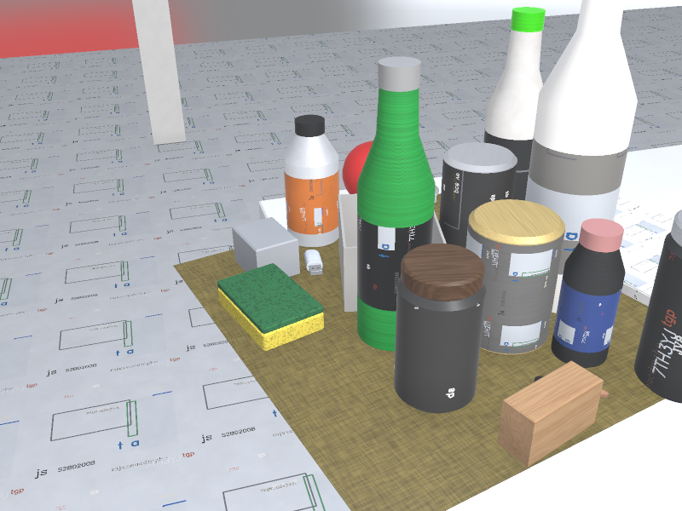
(1) Between the point at [557, 372] and the can located at [517, 272], what's the distance, in cm?
Solution: 8.2 cm.
(2) Distance from camera: which is greater, the point at [171, 266] or the block located at [266, 246]?
Solution: The point at [171, 266].
(3) Which has the larger distance to the camera, the point at [33, 221] or the sponge located at [270, 306]?
Solution: The point at [33, 221].
(4) how far away is the point at [280, 180] from the camera in this shot
(Unit: cm)
Solution: 277.3 cm.
